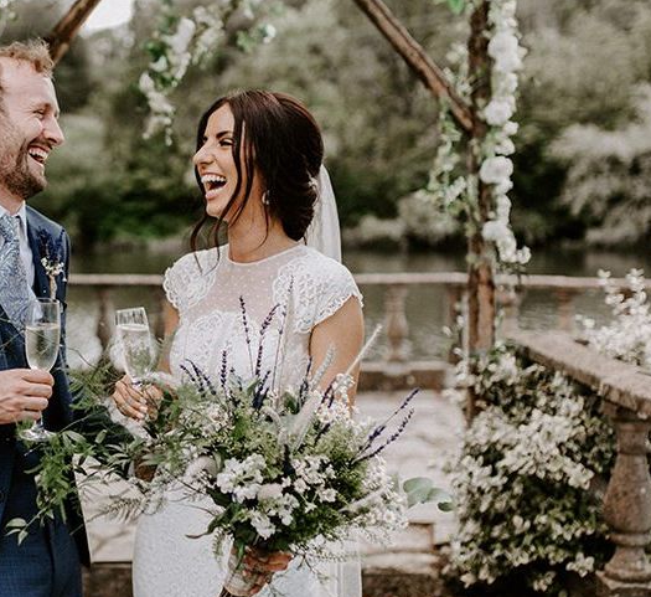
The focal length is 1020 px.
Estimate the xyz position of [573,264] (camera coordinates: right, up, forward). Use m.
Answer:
(5.63, 0.76, 23.34)

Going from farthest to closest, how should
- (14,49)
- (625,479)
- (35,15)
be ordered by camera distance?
(35,15) → (625,479) → (14,49)

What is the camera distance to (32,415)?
1.97 metres

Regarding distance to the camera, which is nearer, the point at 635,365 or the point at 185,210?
the point at 635,365

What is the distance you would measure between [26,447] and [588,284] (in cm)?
691

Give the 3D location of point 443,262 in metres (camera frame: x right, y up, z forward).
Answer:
(2.65, 0.81, 23.07)

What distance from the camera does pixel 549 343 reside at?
4.28m

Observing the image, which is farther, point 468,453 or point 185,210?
point 185,210

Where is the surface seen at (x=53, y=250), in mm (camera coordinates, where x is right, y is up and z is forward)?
(-640, 114, 2396)

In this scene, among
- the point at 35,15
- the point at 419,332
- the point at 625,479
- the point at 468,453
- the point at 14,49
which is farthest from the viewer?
the point at 35,15

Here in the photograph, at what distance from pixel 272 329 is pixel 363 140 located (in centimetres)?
2358

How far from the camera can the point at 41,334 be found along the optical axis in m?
1.91

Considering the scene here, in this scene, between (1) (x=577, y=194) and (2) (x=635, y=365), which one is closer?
(2) (x=635, y=365)

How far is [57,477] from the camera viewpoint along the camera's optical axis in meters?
1.92

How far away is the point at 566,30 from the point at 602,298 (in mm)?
12536

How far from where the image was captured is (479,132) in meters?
4.59

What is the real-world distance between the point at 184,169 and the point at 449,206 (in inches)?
823

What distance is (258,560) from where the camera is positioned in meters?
1.96

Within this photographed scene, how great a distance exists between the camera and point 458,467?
4381mm

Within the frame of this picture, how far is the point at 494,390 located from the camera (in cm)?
448

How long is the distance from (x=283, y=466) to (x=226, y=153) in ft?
3.07

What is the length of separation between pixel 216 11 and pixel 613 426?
2.79 metres

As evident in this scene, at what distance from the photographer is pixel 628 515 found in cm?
346
